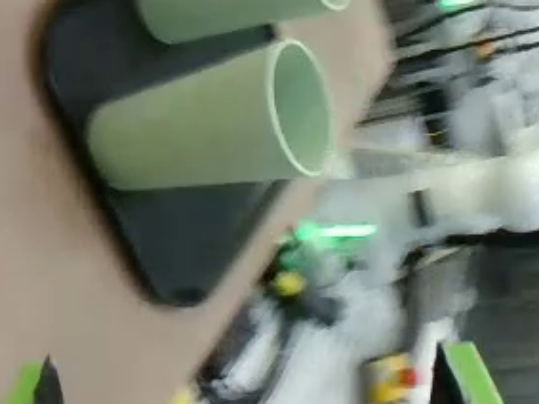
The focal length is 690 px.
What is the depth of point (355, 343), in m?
1.117
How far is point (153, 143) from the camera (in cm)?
43.9
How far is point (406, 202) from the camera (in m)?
1.023
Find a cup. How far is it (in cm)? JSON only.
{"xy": [248, 119], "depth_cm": 39.6}
